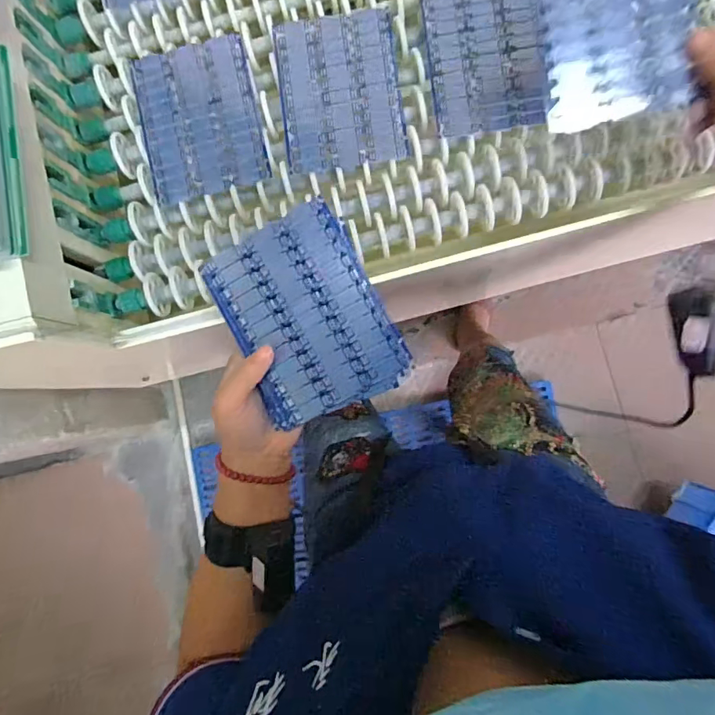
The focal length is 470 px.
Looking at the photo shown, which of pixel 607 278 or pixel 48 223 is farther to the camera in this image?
pixel 607 278

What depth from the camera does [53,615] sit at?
1761mm

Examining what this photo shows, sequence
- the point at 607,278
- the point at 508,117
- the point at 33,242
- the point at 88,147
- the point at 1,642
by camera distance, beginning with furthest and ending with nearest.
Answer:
1. the point at 1,642
2. the point at 607,278
3. the point at 88,147
4. the point at 508,117
5. the point at 33,242

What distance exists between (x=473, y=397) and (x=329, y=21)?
53.2 cm

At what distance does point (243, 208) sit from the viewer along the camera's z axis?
1.431 feet

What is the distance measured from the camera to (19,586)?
177.6cm

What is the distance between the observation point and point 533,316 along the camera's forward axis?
4.360ft

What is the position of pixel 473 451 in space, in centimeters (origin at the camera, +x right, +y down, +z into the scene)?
(11.8, 9.5, 47.6)

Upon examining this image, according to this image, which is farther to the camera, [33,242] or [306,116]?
[306,116]

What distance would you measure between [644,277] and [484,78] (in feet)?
3.31

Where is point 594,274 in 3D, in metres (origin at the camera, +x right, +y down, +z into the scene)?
(0.638, -0.222, 1.263)

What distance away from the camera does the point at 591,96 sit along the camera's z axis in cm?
33.7

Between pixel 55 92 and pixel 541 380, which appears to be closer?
pixel 55 92

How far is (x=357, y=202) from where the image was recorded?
0.43 meters

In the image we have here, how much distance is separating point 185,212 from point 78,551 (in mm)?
1908

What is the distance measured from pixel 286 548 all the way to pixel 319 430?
1.377ft

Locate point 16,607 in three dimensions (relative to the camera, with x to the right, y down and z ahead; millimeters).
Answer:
(-1302, 954, 1795)

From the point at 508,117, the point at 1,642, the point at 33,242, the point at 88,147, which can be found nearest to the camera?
the point at 33,242

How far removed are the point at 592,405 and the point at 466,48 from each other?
1.14m

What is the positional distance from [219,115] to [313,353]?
0.25 m

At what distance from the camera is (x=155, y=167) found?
430 mm

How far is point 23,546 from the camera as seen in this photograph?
5.869 ft

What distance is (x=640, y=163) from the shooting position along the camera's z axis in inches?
16.59
